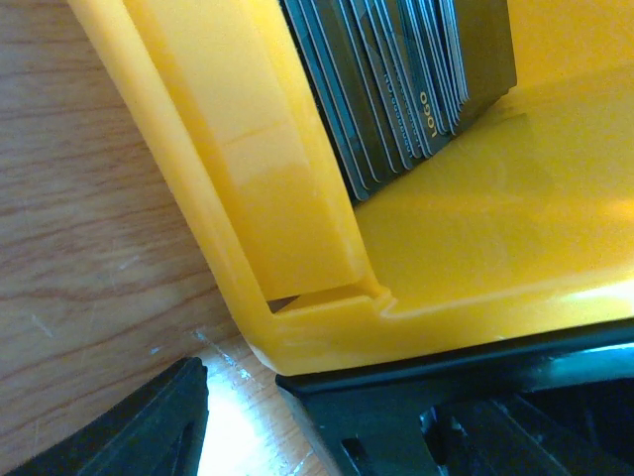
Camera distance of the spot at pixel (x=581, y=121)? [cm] About 12.0 cm.
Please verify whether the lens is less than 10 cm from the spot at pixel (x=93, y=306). Yes.
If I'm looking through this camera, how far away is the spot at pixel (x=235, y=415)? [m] About 0.099 m.
